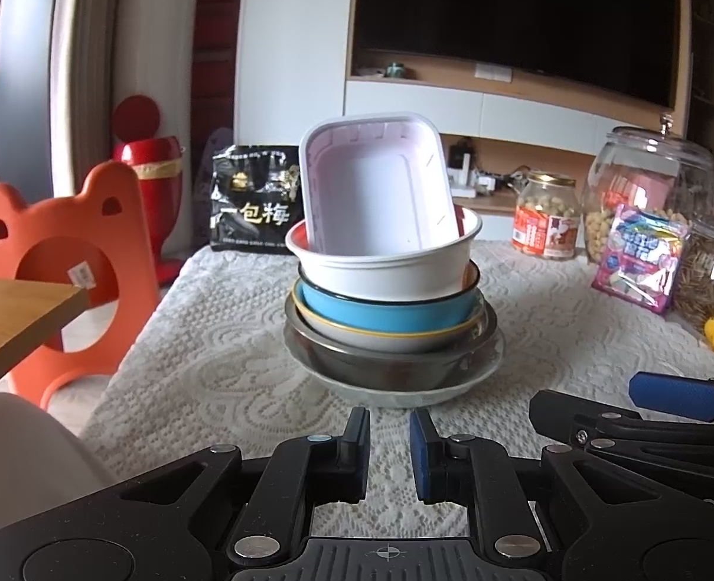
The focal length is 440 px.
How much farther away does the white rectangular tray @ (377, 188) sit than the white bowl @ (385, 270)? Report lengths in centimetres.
10.0

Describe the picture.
A black gripper points at a stack of bowls topped with a pale plastic tray on a lace-covered table, with jars, snack bags and an orange chair around it.

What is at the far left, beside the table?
An orange chair with bear ears

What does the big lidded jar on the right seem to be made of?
It seems to be made of clear glass or plastic.

